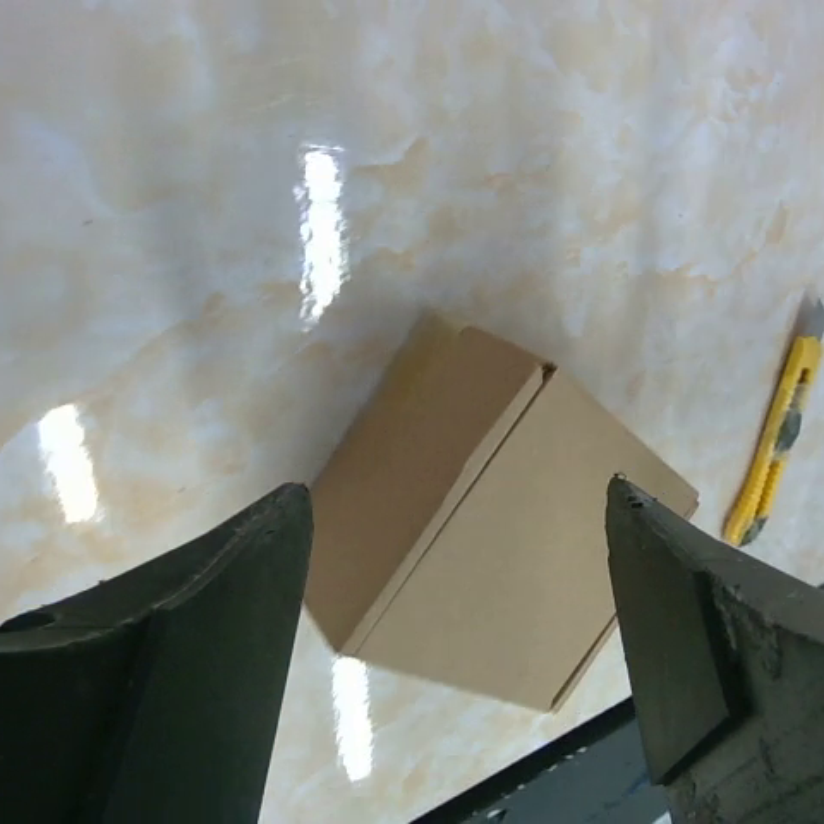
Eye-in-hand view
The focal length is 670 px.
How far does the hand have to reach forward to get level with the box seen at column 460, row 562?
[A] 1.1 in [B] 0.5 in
[B]
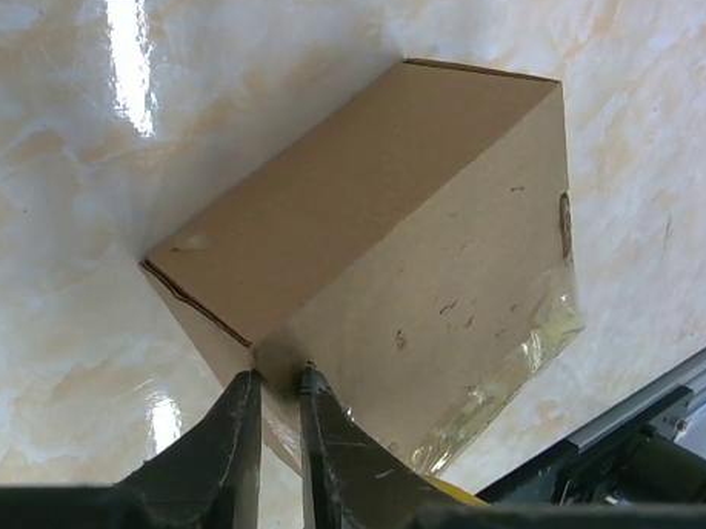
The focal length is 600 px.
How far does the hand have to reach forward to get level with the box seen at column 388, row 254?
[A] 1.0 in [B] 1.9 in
[A]
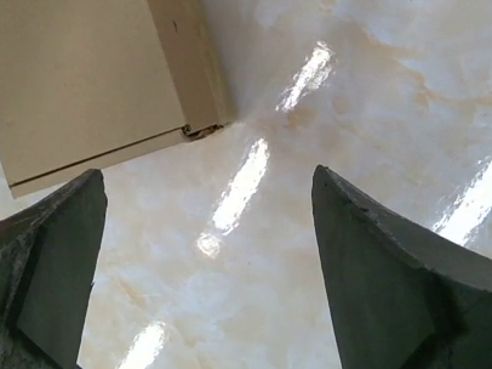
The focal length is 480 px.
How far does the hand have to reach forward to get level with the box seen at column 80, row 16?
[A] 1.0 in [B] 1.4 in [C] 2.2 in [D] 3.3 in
[D]
